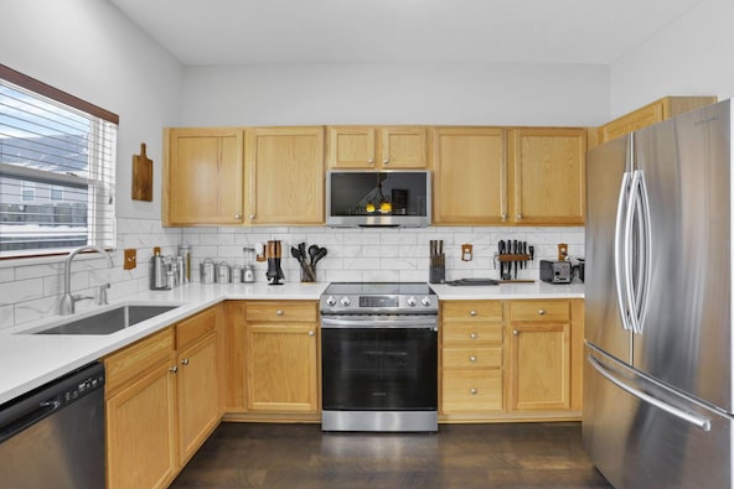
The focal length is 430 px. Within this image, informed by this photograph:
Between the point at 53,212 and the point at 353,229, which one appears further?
the point at 353,229

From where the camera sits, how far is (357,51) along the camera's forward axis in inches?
127

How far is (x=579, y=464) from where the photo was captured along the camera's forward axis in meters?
2.37

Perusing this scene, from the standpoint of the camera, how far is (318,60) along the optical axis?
11.1 ft

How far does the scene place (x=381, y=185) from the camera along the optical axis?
3048 millimetres

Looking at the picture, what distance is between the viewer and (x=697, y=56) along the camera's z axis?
256 cm

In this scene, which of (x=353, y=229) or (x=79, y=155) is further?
(x=353, y=229)

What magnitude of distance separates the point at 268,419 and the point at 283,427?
0.13 meters

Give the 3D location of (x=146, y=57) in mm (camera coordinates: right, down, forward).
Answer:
(-1510, -1286, 2985)

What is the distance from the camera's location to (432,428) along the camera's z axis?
2.74 meters

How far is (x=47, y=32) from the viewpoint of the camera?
83.3 inches

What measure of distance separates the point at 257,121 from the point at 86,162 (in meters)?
1.37

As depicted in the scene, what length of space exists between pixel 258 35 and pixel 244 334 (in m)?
2.05

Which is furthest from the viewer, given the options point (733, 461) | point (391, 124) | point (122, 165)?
point (391, 124)

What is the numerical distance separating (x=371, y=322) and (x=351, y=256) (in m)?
0.84

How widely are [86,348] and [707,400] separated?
86.1 inches

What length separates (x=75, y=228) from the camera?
2358mm

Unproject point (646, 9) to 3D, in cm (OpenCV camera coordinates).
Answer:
(171, -144, 260)

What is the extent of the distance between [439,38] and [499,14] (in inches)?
18.3

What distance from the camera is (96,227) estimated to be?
100 inches

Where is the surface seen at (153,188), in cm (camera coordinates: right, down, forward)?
(-151, -40, 307)

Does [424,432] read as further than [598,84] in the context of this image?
No

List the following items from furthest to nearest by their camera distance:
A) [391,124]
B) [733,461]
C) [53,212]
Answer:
[391,124]
[53,212]
[733,461]
